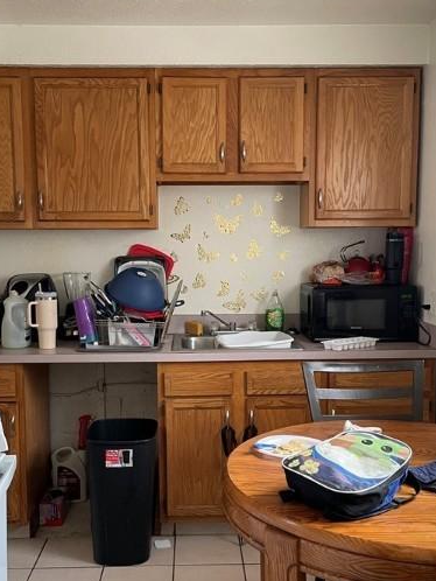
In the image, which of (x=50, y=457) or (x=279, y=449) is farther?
(x=50, y=457)

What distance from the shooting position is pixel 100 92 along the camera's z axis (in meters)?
3.18

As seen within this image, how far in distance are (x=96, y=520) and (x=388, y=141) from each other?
90.1 inches

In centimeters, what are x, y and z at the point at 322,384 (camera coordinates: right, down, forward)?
(50, 45, 304)

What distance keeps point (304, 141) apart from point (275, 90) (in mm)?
290

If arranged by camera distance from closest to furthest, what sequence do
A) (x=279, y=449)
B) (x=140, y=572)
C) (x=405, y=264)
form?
(x=279, y=449)
(x=140, y=572)
(x=405, y=264)

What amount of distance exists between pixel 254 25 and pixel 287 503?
8.04ft

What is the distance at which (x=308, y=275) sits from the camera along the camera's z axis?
3.58m

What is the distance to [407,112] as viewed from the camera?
10.6 feet

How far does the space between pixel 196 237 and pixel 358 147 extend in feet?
3.20

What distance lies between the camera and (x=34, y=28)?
310cm

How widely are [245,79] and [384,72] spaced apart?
0.69 meters

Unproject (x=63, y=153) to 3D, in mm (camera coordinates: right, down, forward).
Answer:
(-765, -677, 3182)

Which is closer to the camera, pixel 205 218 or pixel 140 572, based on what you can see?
pixel 140 572

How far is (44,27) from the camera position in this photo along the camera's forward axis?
10.2ft

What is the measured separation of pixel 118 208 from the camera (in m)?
3.21

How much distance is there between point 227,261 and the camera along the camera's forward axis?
3567 mm

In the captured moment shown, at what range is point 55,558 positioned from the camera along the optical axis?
9.38 ft

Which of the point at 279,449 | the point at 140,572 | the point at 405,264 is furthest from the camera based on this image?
the point at 405,264

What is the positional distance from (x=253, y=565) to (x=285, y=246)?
5.44ft

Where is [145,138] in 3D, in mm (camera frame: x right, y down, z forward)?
(-361, -751, 3186)

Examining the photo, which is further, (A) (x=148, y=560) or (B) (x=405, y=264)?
(B) (x=405, y=264)

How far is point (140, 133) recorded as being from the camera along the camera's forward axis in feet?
10.5
